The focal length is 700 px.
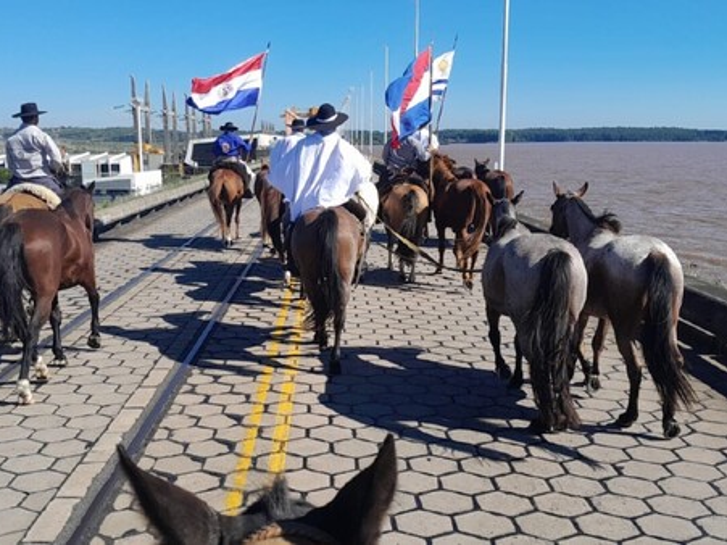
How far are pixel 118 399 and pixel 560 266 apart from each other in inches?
156

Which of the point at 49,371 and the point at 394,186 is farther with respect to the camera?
the point at 394,186

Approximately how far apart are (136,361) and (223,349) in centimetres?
98

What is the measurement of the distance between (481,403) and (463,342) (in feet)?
6.60

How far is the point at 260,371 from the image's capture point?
7.09 meters

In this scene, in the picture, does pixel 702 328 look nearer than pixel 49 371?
No

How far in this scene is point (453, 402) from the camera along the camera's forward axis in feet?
21.0

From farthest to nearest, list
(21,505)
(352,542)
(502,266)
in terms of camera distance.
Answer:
(502,266), (21,505), (352,542)

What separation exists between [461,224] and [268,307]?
3.98 m

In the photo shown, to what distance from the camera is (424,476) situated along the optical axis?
16.2 feet

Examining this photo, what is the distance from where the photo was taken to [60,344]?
23.6ft

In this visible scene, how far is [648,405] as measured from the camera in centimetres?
649

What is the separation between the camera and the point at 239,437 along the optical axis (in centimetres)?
544

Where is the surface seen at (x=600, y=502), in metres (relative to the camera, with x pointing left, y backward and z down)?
(-1.53, -4.65, 1.48)

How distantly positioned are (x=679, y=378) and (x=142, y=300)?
23.8ft

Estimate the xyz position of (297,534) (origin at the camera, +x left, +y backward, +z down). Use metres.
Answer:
(0.14, -1.45, 0.54)

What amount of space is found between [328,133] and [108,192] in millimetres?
27180

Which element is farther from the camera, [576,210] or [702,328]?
[702,328]

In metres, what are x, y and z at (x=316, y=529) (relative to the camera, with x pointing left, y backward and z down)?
(0.10, -1.47, 0.54)

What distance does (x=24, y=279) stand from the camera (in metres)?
6.19

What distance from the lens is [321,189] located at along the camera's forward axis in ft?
26.6

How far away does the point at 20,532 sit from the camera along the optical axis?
13.1ft

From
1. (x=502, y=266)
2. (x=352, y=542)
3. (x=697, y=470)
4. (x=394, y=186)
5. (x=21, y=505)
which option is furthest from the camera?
(x=394, y=186)
